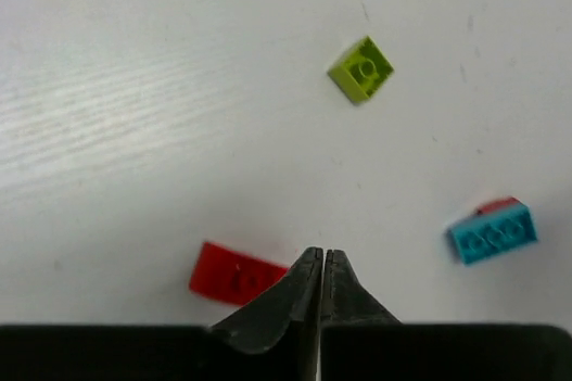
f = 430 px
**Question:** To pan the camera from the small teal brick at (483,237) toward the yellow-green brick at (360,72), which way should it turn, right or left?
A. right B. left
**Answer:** B.

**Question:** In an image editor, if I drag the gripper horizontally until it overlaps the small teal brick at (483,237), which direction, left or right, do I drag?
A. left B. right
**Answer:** B.

